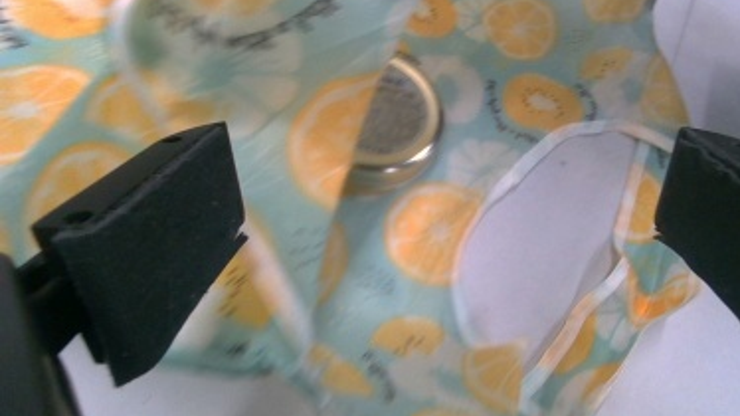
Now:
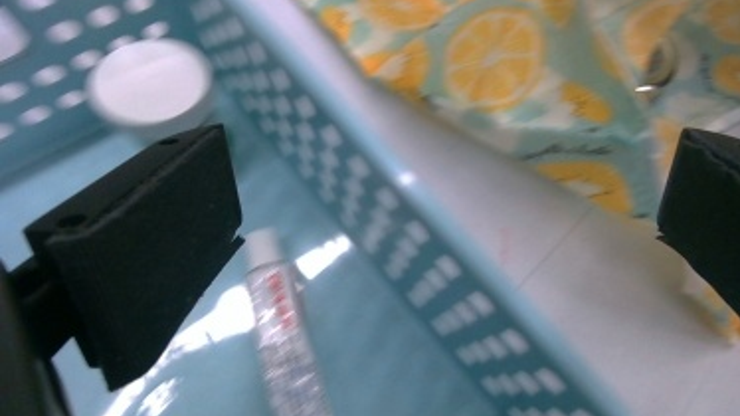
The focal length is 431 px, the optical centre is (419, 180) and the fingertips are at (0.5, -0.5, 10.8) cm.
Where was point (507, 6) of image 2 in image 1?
[91, 141]
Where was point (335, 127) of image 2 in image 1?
out of view
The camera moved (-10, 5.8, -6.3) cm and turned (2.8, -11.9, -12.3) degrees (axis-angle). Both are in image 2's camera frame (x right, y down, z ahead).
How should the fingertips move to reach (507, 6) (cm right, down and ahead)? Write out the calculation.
In image 1: (91, 141)
Lens distortion: small
With the camera's turn undone = (91, 141) rotated by (-2.8, 11.9, 12.3) degrees = (227, 114)
Parallax in x = 227 - 507 = -280 px
Pixels from centre = 227 - 419 = -192 px
Depth = (focal length * move right - pixels from centre * move ahead) / parallax = (431 * (-10) - (-192) * (-6.3)) / (-280) = (-4310 - 1209.6) / (-280) = -5519.6 / (-280) = 19.7 cm
Right of the camera = (x - centre x) * depth / focal length = (507 - 419) * 19.7 / 431 = 4.0 cm
Down from the camera = (y - centre y) * depth / focal length = (6 - 180) * 19.7 / 431 = -8.0 cm
From the fingertips = (right, down, depth) - fingertips = (4.0, -8.0, 19.7) - (0.5, -0.5, 10.8) = (3.5, -7.5, 8.9) cm
Would closing now pinch that exact spot? no
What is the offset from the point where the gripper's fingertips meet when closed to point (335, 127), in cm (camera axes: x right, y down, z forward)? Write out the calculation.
In image 1: out of view, so can't triangulate
Depth by eye: about 14.4 cm
Right of the camera = (x - centre x) * depth / focal length = (335 - 419) * 14.4 / 431 = -2.8 cm
Down from the camera = (y - centre y) * depth / focal length = (127 - 180) * 14.4 / 431 = -1.8 cm
From the fingertips = (right, down, depth) - fingertips = (-2.8, -1.8, 14.4) - (0.5, -0.5, 10.8) = (-3.3, -1.3, 3.6) cm
Would closing now pinch that exact spot? no
